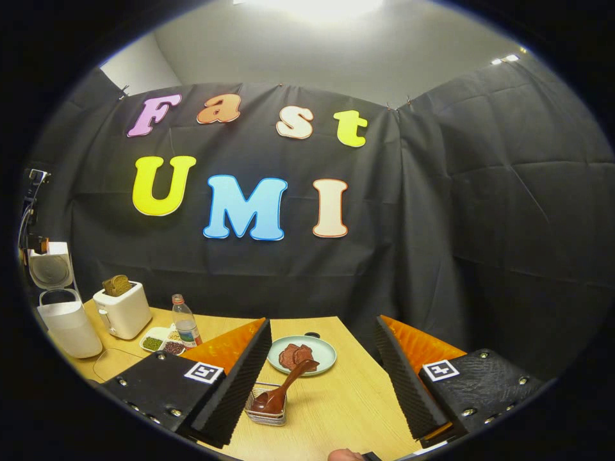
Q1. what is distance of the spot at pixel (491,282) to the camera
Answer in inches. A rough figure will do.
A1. 19

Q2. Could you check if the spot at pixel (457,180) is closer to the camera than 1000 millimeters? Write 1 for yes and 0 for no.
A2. 1

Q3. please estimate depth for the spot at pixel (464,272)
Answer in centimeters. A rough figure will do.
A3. 60

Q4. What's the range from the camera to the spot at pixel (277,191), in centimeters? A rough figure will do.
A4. 87

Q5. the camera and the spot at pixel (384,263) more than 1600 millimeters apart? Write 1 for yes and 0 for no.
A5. 0

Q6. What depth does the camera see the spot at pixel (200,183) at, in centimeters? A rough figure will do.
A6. 78

